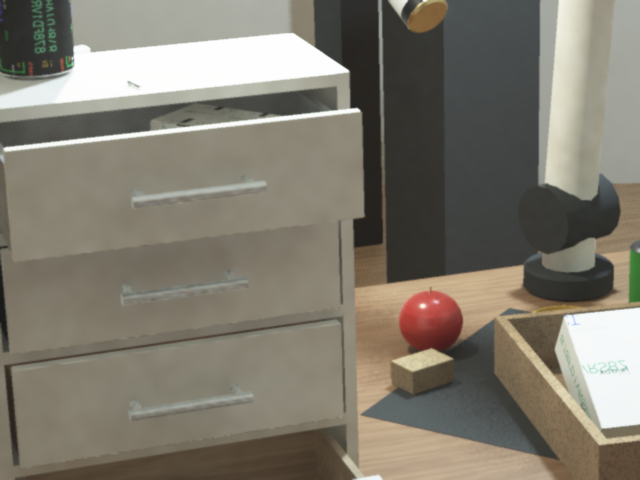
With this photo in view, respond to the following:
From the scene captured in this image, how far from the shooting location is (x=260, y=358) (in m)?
1.81

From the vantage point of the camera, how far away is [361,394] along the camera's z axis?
2.24 m

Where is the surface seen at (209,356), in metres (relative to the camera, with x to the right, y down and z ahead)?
(-0.107, 0.113, 1.796)

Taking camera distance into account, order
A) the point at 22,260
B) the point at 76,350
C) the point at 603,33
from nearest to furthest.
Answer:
1. the point at 22,260
2. the point at 76,350
3. the point at 603,33

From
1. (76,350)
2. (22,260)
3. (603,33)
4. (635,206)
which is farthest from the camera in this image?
(635,206)

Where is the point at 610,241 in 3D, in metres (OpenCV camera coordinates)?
(0.764, 0.004, 4.865)

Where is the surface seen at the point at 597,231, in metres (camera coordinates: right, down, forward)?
(0.378, -0.012, 2.517)

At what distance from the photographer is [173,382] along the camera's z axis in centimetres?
179.2

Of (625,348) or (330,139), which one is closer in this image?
(330,139)

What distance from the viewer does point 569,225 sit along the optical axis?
2.47m

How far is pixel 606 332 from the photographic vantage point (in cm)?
208.0

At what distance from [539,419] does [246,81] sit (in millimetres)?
607

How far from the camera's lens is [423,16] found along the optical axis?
8.711ft

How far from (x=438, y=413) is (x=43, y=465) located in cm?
56.4

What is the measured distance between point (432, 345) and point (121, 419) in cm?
63.9

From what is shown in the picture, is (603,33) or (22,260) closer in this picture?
(22,260)

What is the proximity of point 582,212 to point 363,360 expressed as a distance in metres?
0.38

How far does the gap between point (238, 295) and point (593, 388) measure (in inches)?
18.20

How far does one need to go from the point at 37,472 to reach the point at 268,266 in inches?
11.79

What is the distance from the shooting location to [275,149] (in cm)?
166.7

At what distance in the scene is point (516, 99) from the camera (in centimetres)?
347.1

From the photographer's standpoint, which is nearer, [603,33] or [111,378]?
[111,378]

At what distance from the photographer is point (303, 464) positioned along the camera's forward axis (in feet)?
6.37
